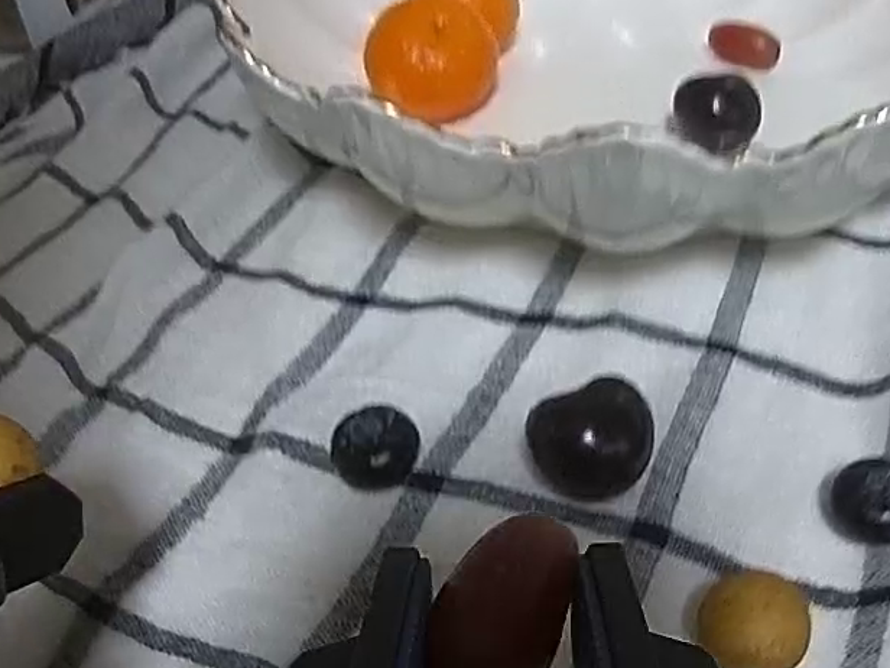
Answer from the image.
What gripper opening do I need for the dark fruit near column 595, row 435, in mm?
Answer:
Around 28 mm across.
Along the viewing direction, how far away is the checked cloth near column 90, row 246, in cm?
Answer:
29.1 cm from the camera.
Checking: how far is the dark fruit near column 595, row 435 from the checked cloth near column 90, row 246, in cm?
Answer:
Approximately 20.0 cm.
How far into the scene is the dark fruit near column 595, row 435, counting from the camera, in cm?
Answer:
Depth: 19.4 cm.
